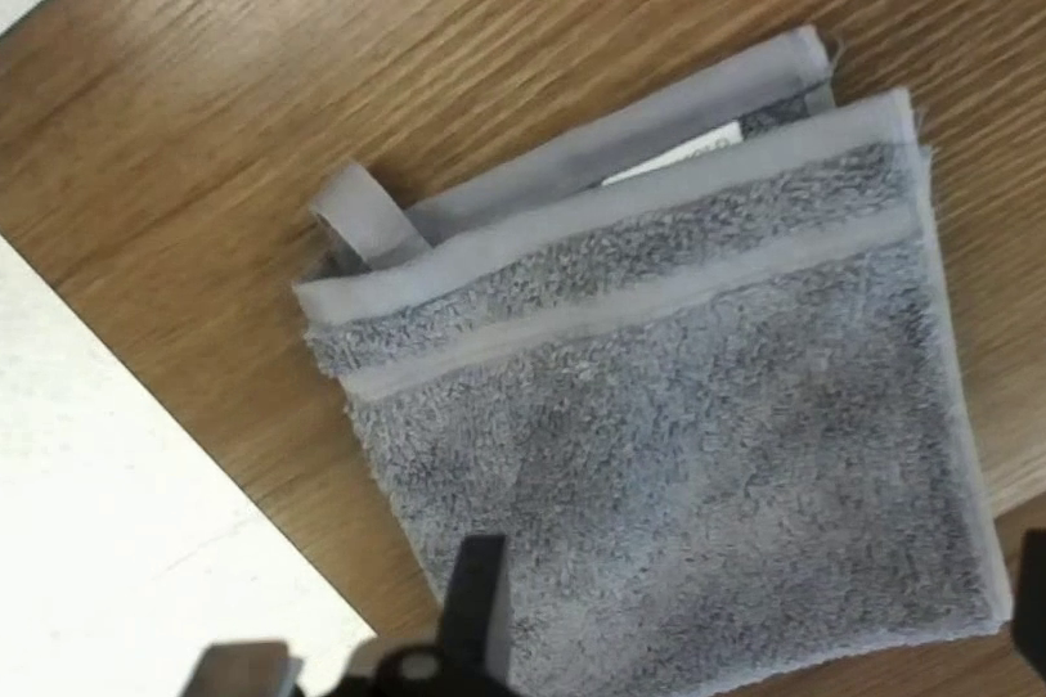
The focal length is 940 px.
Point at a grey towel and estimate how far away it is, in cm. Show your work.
Position in the image: (660, 437)
Opposite edges: (367, 461), (949, 317)
Size in the image = √((949 - 367)² + (461 - 317)²) = 600 px
Real size ≈ 17.1 cm
Distance = focal length · real size / size in the image = 940 · 17.1 / 600 = 26.8 cm
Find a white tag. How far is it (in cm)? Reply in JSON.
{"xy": [673, 154], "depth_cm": 25.6}
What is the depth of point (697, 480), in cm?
27.1
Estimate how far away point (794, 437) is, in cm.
26.6
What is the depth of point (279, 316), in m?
0.284
